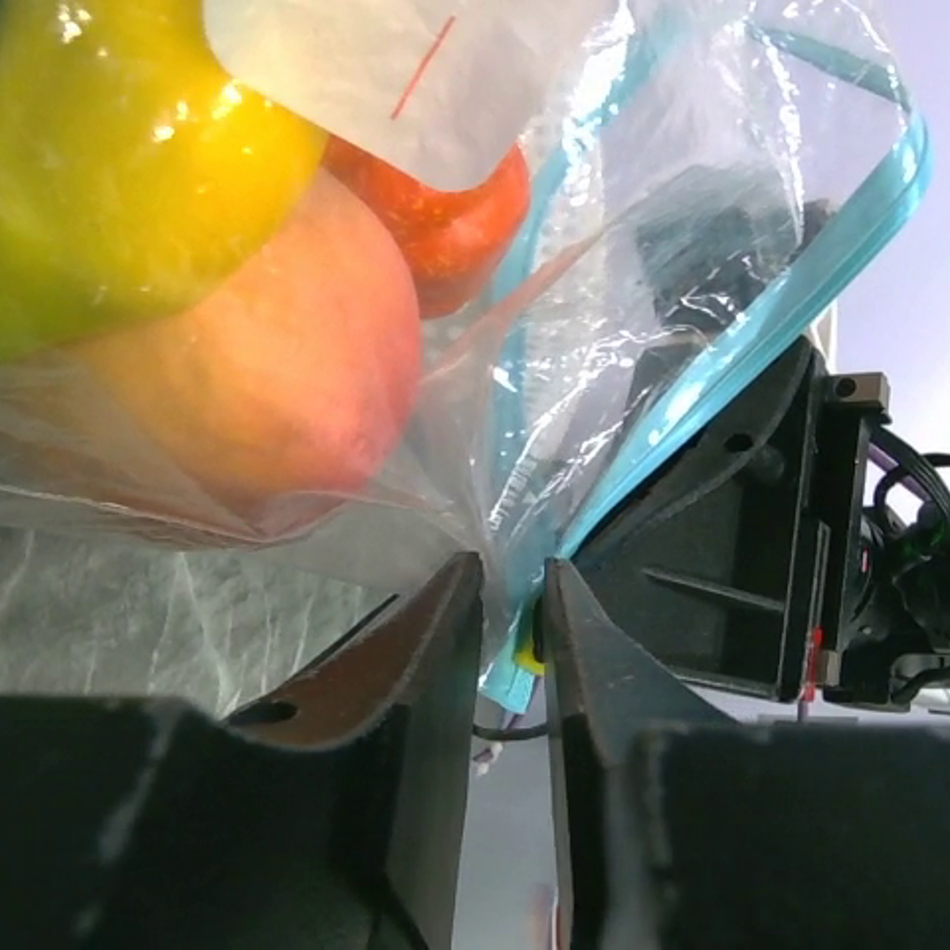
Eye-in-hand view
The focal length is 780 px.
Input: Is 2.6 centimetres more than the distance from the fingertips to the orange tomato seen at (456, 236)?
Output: nope
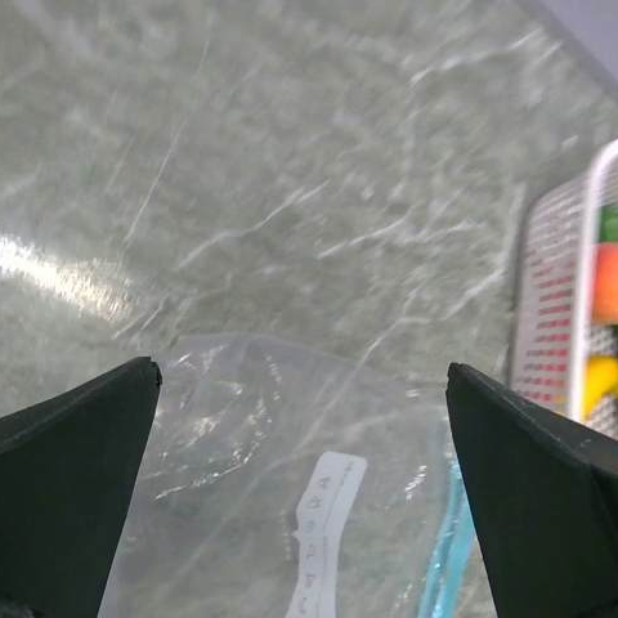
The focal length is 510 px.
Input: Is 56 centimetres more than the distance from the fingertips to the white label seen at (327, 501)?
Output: yep
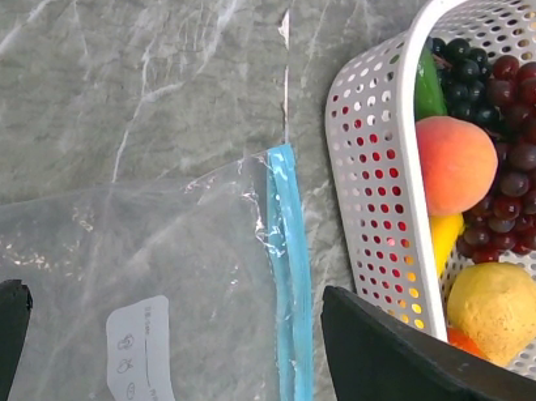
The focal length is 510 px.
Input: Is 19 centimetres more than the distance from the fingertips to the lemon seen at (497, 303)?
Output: nope
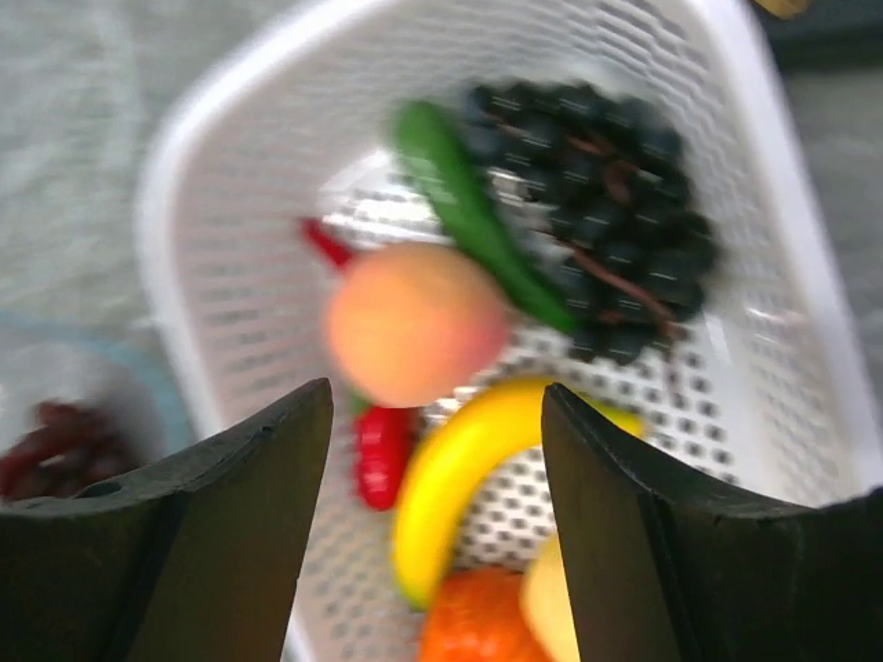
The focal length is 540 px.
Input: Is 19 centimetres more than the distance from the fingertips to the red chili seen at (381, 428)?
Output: yep
